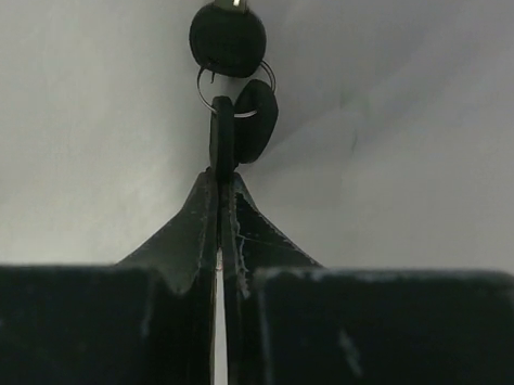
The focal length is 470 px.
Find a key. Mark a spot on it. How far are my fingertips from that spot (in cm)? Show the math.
Where the fingertips would meet: pixel (220, 181), depth ~ 15.0 cm
Key: pixel (255, 127), depth ~ 14.5 cm
Ahead = object depth - fingertip depth = 14.5 - 15.0 = -0.5 cm
Right of the fingertips ~ 1.1 cm
Down from the fingertips ~ -1.7 cm
Total distance = sqrt(ahead**2 + right**2 + down**2) = sqrt((-0.5)**2 + 1.1**2 + (-1.7)**2) = 2.1 cm
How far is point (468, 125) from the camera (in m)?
0.146
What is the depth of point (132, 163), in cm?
15.7
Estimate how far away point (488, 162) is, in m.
0.149
